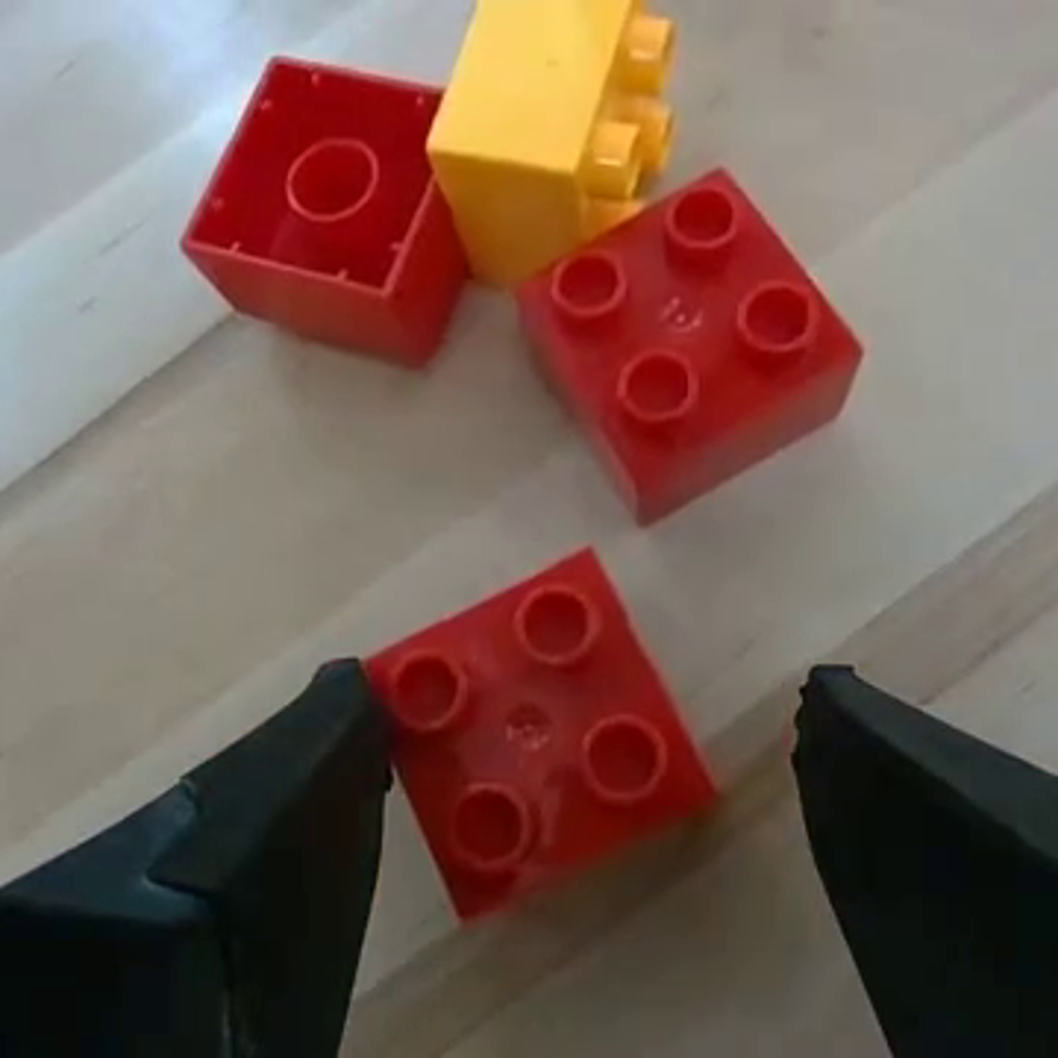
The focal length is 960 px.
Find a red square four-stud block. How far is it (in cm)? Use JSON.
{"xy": [686, 327], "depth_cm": 11.6}
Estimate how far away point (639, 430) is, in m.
0.113
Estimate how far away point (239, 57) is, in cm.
16.4
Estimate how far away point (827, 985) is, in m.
0.112
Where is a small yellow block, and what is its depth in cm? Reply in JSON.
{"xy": [548, 136], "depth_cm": 11.2}
